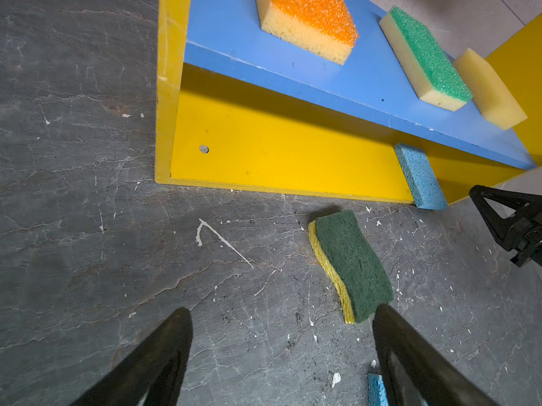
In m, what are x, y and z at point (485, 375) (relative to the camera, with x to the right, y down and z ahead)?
(0.297, 0.222, 0.305)

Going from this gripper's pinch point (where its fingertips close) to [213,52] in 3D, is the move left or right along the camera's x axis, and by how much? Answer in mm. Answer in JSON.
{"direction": "left", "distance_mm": 36}

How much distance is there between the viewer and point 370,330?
0.850 ft

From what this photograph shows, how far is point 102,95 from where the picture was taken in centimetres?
23.8

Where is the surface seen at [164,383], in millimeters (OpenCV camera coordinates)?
(-37, 59, 84)

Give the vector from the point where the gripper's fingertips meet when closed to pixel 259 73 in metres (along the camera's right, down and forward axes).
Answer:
(-0.012, -0.120, 0.037)

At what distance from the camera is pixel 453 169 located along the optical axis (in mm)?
401

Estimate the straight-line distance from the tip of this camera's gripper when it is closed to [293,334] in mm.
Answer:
147

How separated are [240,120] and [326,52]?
144mm

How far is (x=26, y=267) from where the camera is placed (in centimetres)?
16.9

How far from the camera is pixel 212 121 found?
26.5 centimetres

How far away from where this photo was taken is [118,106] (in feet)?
0.79

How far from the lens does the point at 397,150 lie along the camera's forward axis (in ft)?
1.33

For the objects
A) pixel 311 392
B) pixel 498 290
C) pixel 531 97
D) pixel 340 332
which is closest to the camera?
pixel 311 392

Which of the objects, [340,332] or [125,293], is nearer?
[125,293]

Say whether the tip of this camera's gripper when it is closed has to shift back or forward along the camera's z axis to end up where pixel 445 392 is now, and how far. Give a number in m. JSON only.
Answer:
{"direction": "back", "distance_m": 0.041}

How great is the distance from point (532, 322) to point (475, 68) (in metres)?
0.45

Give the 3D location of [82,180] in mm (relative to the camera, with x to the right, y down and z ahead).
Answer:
(-160, -19, 202)

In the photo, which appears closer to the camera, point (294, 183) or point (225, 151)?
point (225, 151)

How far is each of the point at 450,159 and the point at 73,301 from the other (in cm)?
55.2

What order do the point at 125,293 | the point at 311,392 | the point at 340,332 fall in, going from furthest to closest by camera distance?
1. the point at 340,332
2. the point at 311,392
3. the point at 125,293

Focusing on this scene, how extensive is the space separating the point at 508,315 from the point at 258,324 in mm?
466

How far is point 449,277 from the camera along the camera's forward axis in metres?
0.35

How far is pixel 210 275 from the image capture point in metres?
0.21

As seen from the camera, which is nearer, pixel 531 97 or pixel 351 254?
pixel 351 254

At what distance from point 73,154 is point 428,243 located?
47.4 cm

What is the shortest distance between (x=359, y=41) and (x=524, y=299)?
0.56 metres
